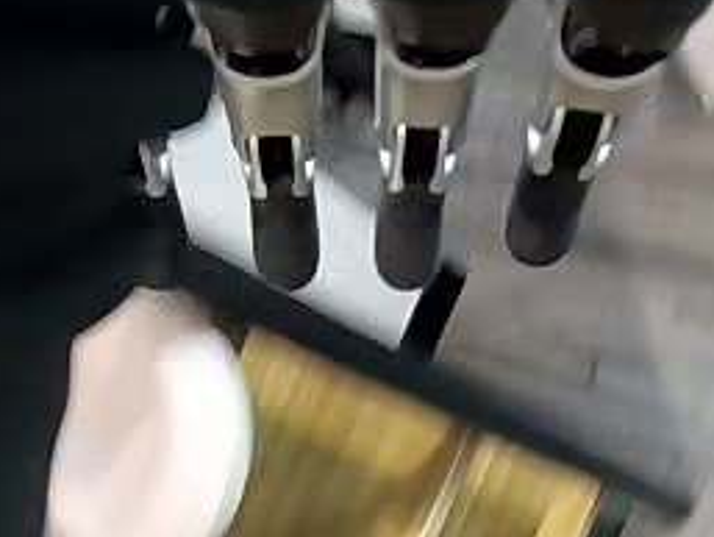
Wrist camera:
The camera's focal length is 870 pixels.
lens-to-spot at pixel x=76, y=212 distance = 54 millimetres
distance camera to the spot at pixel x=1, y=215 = 49 millimetres
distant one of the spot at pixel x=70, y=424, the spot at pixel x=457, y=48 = the spot at pixel x=70, y=424
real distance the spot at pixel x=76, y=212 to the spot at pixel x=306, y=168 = 110 millimetres
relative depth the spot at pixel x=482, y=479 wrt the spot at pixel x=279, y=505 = 129 millimetres
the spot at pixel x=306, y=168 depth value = 162 millimetres
